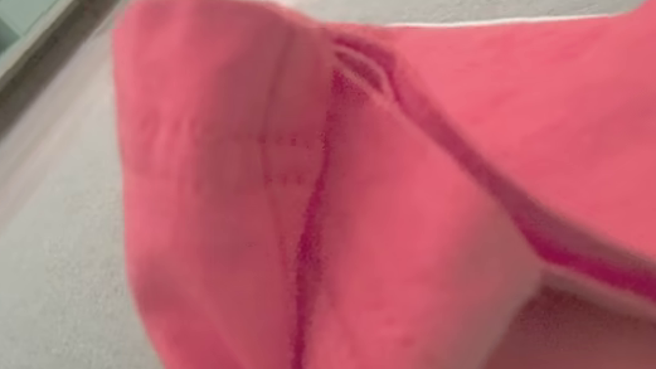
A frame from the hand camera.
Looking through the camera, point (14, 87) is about 240.9 centimetres away.
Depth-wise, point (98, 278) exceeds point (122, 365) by 5.7 centimetres.
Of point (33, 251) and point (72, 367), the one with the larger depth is point (33, 251).
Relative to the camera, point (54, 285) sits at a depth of 33.6 centimetres.
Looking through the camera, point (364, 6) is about 35.7 centimetres away.
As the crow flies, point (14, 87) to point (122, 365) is 250.2 centimetres.
